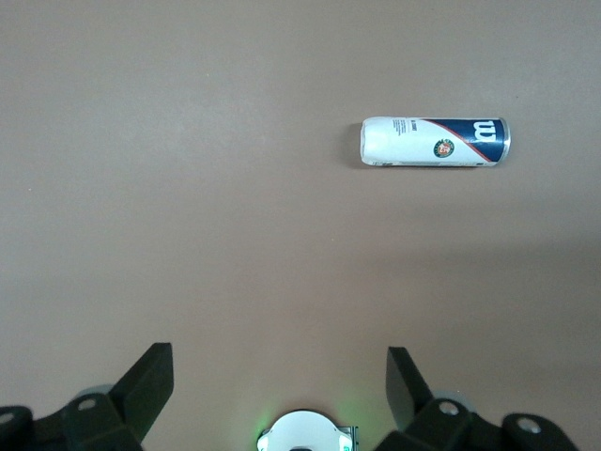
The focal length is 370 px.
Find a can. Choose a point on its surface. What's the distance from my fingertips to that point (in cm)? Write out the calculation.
Where the fingertips would meet: at (280, 367), depth ≈ 16.4 cm
Can: at (434, 142), depth ≈ 53.8 cm
Ahead = object depth − fingertip depth = 53.8 − 16.4 = 37.4 cm
Right of the fingertips ≈ 20.4 cm
Down from the fingertips ≈ -19.2 cm
Straight-line distance = √(ahead² + right² + down²) = √(37.4² + 20.4² + (-19.2)²) = 46.7 cm
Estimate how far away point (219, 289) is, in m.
0.67
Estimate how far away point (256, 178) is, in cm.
63.0
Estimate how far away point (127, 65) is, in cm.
60.1
